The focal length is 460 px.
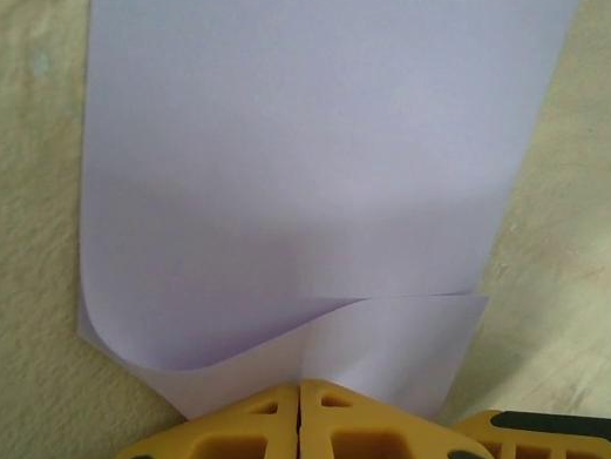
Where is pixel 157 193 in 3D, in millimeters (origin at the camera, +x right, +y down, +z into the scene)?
(-20, -5, 62)

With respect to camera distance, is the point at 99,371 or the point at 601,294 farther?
the point at 601,294

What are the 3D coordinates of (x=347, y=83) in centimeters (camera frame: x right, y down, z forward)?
(0.7, -2.4, 7.7)

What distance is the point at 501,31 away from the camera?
9.9cm

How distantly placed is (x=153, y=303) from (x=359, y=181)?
4.3cm

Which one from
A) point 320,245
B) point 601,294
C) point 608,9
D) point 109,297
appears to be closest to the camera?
point 109,297

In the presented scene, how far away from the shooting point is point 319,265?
86 millimetres

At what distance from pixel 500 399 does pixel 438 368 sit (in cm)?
5.9

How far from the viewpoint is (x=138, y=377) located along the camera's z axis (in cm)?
6.9

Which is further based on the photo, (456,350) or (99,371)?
(456,350)

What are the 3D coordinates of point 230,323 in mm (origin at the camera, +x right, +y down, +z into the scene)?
(-13, 16, 78)

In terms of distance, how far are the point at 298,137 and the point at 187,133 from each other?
0.063 feet

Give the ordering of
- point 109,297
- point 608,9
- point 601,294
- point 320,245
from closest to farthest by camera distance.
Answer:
point 109,297
point 320,245
point 608,9
point 601,294

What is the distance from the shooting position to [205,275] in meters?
0.07

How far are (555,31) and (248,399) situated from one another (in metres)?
0.11

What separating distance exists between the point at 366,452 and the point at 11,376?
0.05 meters

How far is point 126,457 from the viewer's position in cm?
6.3

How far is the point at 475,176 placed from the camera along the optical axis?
4.34 inches

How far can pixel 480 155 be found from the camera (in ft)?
0.36

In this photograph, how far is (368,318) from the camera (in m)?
0.10

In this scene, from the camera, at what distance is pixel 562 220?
15.1 centimetres

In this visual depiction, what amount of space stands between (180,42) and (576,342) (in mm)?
215

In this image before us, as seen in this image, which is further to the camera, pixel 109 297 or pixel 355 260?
pixel 355 260
